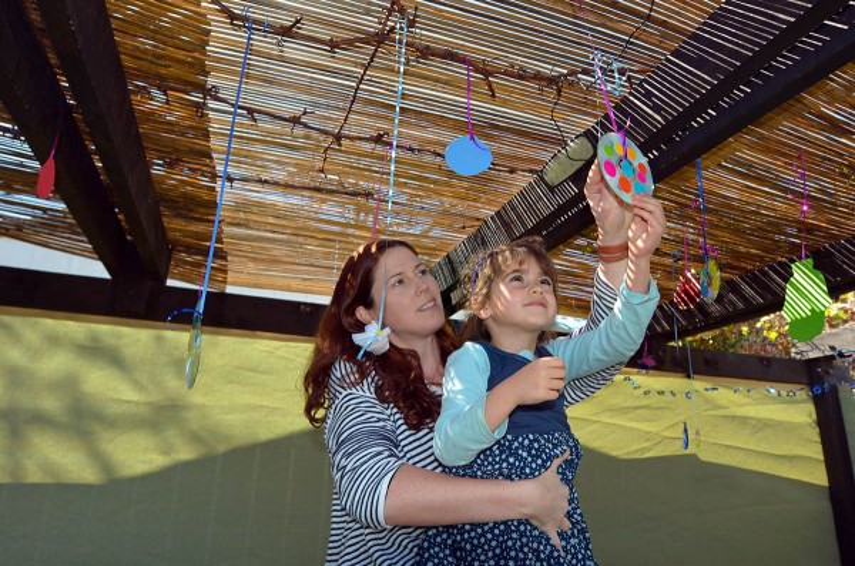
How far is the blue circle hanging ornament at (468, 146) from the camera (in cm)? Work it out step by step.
Endpoints: (466, 64), (491, 163)
True span ≈ 25.8 cm
Apparent span = √((491 − 466)² + (163 − 64)²) = 102 px
Focal length ≈ 690 px
Depth = focal length × true span / apparent span = 690 × 25.8 / 102 = 174.5 cm
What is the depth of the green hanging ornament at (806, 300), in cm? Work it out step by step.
Endpoints: (810, 257), (797, 342)
True span ≈ 31.4 cm
Apparent span = √((810 − 797)² + (342 − 257)²) = 86 px
Depth = focal length × true span / apparent span = 690 × 31.4 / 86 = 251.9 cm
